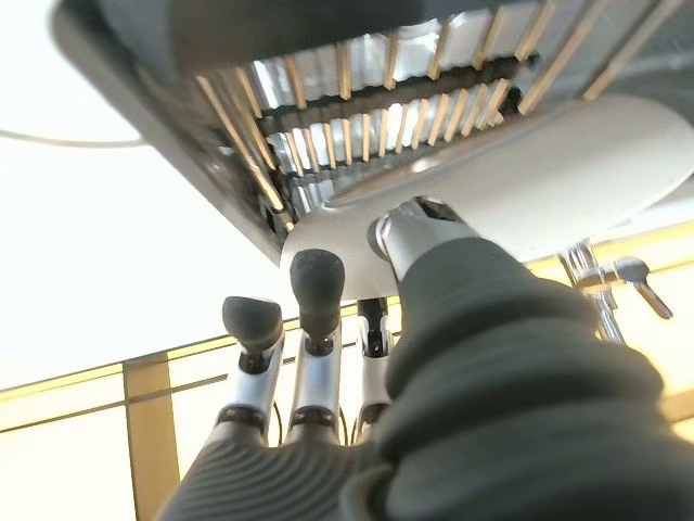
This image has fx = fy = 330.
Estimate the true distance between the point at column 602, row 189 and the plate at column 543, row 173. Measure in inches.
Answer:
roughly 1 in
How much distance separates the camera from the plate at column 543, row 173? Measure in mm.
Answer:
roughly 137 mm
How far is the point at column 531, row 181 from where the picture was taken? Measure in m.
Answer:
roughly 0.14 m
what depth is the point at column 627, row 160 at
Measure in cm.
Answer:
roughly 14 cm
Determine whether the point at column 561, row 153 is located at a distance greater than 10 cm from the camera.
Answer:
yes
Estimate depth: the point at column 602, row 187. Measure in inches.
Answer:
roughly 5 in
